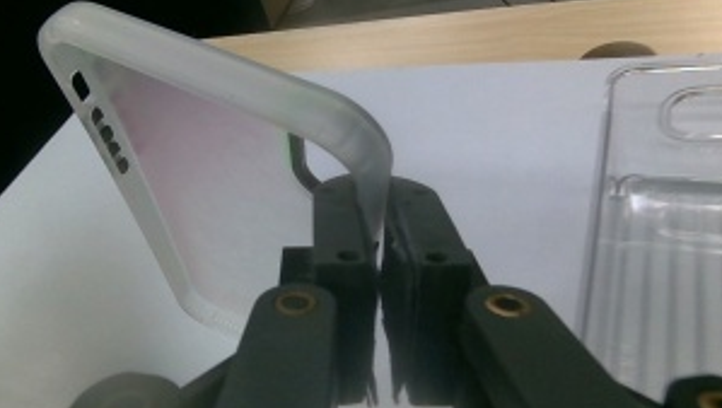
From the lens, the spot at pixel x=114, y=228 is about 414 mm away.
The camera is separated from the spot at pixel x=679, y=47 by 360 mm.
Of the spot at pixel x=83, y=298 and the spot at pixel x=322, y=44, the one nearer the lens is the spot at pixel x=83, y=298.
